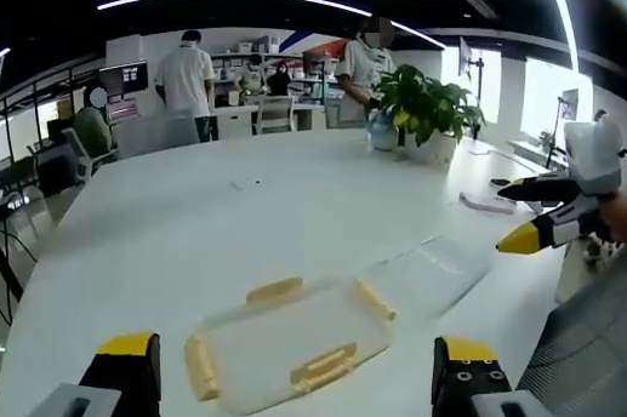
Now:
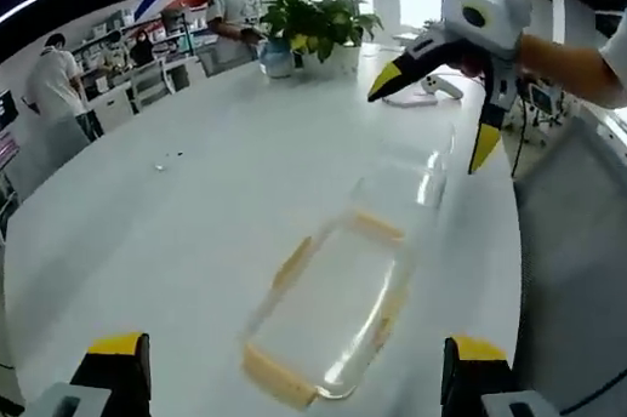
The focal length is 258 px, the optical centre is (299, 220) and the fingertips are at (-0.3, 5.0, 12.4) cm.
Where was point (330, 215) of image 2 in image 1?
[337, 274]
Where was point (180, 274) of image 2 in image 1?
[196, 265]
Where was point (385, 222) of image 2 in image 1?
[382, 300]
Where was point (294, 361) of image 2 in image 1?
[222, 363]
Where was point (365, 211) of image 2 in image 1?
[368, 286]
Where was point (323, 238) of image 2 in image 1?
[317, 289]
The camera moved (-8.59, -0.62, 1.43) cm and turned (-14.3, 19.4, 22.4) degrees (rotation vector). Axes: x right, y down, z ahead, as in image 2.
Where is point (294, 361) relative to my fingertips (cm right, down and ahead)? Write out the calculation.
Match in image 1: (222, 363)
Lens distortion: significant, but it mostly cancels in the depth
Corrected for the turn = (222, 363) rotated by (14.3, -19.4, -22.4) degrees = (184, 335)
Shift in x = 184 - 294 = -110 px
Pixels from centre = 184 - 299 = -115 px
Depth = (focal length * move right - pixels from centre * move ahead) / shift = (258 * (-8.59) - (-115) * 1.43) / (-110) = (-2216.22 - (-164.45)) / (-110) = -2051.77 / (-110) = 18.7 cm
Right of the camera: about -0.4 cm
Down from the camera: about 11.5 cm
Offset = (right, down, depth) - fingertips = (-0.4, 11.5, 18.7) - (-0.3, 5.0, 12.4) = (-0.1, 6.5, 6.3) cm
Would the fingertips close on that exact spot? no
